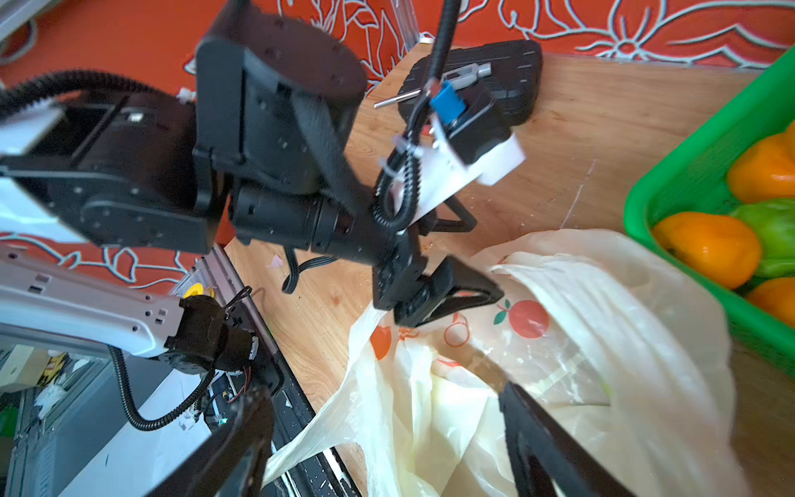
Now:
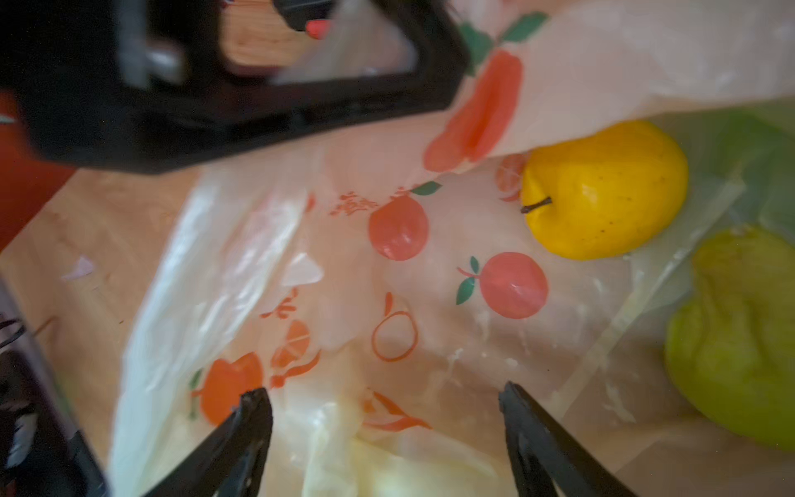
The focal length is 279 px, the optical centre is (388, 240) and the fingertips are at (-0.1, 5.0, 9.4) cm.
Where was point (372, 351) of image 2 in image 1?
[443, 339]
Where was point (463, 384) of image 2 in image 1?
[490, 366]
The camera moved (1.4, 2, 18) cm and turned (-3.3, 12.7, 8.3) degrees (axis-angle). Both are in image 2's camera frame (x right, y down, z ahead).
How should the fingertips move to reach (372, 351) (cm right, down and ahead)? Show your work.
In image 1: (443, 339)
Lens distortion: small, but non-square pixels can throw off triangulation
Depth ≈ 20.2 cm
Right of the camera ≈ -1.2 cm
Down from the camera ≈ 7.5 cm
Offset = (right, down, depth) - fingertips = (-1.2, 7.5, 20.2) - (-0.1, 5.0, 9.4) = (-1.1, 2.5, 10.8) cm
Is that point where the fingertips would close? no
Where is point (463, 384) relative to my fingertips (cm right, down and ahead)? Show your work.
In image 1: (490, 366)
Lens distortion: small, but non-square pixels can throw off triangulation
Depth ≈ 18.0 cm
Right of the camera ≈ 4.8 cm
Down from the camera ≈ 8.7 cm
Offset = (right, down, depth) - fingertips = (4.8, 8.7, 18.0) - (-0.1, 5.0, 9.4) = (4.9, 3.7, 8.6) cm
Is that point where the fingertips would close? no
